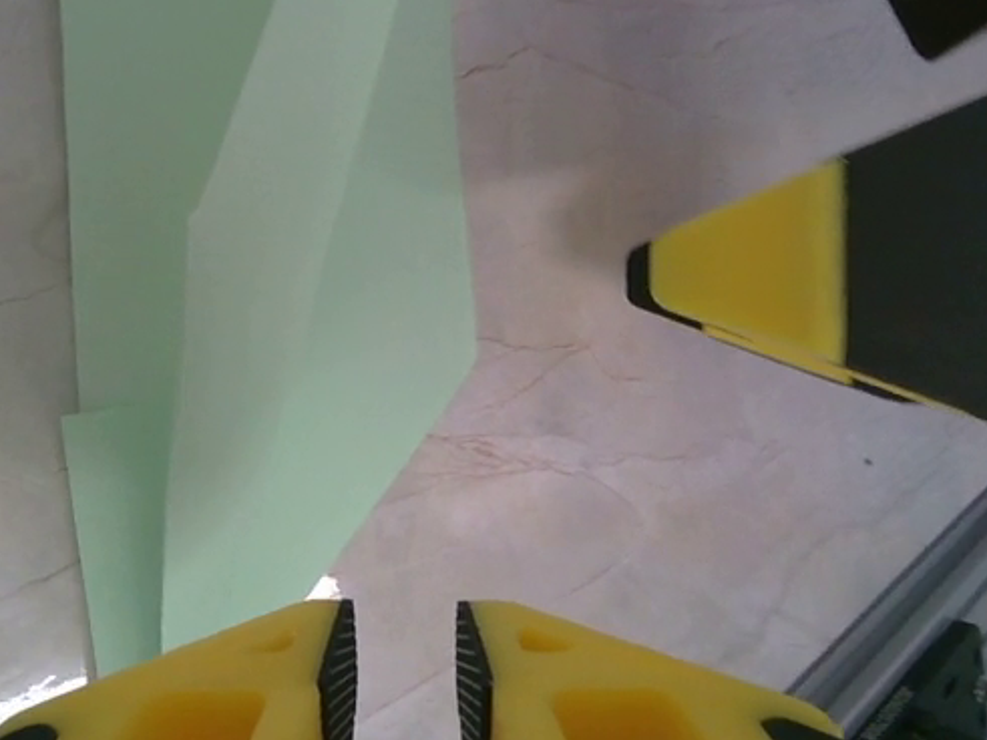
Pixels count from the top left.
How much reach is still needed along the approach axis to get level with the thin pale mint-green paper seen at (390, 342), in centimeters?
10.3 centimeters forward.
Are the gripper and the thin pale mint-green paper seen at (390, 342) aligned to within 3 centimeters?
yes
